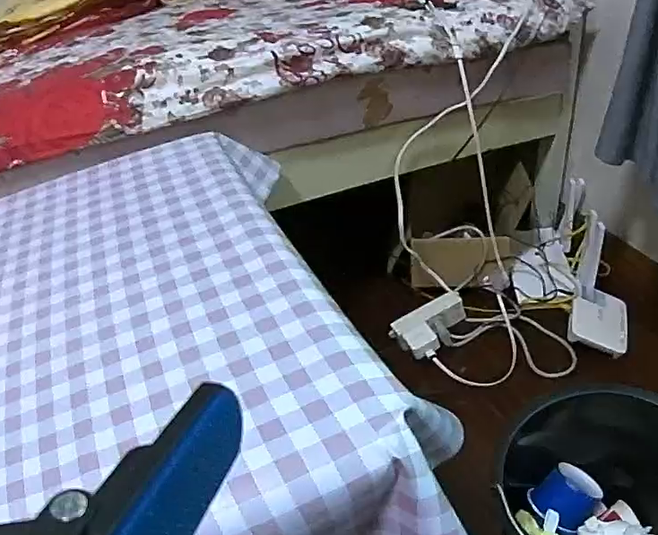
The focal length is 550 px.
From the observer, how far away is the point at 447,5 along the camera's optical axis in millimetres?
865

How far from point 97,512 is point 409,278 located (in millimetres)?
1056

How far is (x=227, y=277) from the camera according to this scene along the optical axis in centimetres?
44.0

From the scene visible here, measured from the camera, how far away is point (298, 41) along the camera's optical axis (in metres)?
0.765

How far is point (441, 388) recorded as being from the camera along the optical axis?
88.2cm

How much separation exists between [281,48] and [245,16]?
0.334 m

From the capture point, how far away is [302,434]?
0.305 meters

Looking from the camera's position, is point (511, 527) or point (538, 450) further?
point (538, 450)

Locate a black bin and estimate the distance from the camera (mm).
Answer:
[610, 507], 567 mm

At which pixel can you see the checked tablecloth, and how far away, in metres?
(30, 337), 0.408 metres

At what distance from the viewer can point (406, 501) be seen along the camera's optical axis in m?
0.301

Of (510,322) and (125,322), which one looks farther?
(510,322)

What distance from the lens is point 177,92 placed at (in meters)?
0.707

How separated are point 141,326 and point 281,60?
0.478 m

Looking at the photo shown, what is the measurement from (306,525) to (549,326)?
2.622ft

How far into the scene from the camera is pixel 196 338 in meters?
0.385

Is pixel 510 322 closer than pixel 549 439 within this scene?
No

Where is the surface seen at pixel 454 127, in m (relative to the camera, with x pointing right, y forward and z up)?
(0.214, 0.916, 0.243)

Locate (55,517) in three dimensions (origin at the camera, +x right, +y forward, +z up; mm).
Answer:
(-48, 78, -41)
